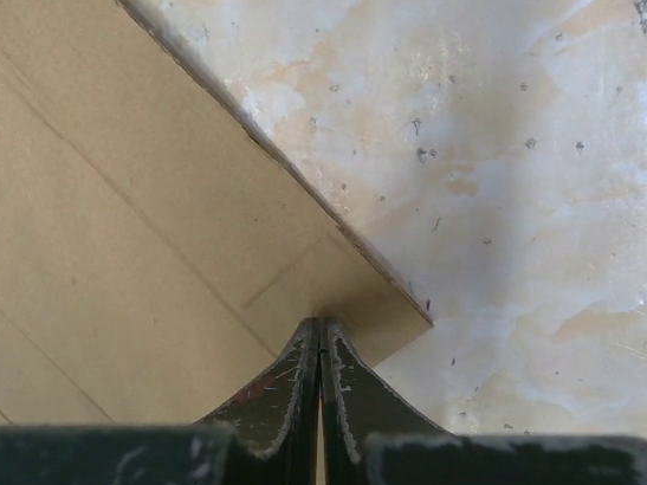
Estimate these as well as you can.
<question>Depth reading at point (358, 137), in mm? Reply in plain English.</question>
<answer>Somewhere near 129 mm.</answer>
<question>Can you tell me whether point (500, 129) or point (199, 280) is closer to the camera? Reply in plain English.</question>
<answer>Should be point (500, 129).</answer>
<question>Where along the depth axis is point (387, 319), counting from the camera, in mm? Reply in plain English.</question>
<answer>The depth is 144 mm.</answer>
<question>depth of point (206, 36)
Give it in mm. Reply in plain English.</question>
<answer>135 mm, roughly.</answer>
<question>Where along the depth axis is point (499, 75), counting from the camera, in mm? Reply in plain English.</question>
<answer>112 mm from the camera.</answer>
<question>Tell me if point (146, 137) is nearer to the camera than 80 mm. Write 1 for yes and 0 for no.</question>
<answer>0</answer>
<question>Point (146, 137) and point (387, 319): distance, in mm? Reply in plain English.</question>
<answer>Roughly 89 mm in a straight line.</answer>
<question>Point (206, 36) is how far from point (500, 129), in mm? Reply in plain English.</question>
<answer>Close to 79 mm.</answer>
